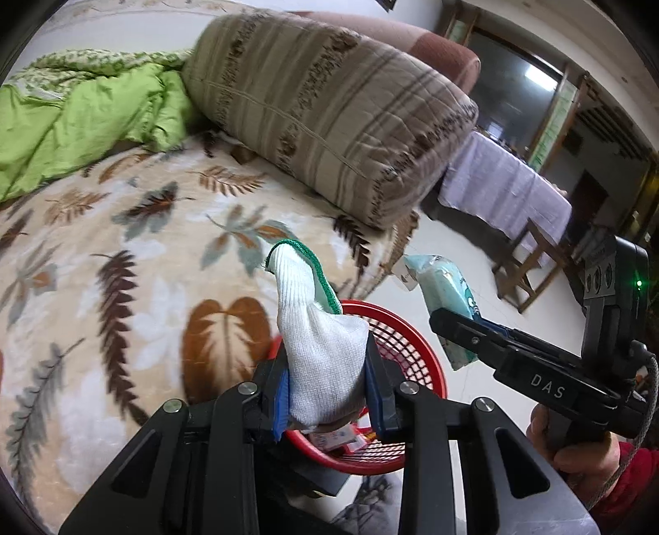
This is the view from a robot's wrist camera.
pixel (142, 377) camera distance (cm) ... 17
pixel (429, 217) camera distance (cm) ... 173
pixel (491, 279) camera distance (cm) ... 144
pixel (464, 310) camera distance (cm) ... 15
pixel (420, 388) camera distance (cm) ... 8
pixel (481, 105) camera distance (cm) ... 248
true distance pixel (491, 279) to pixel (481, 105) (cm) ... 283
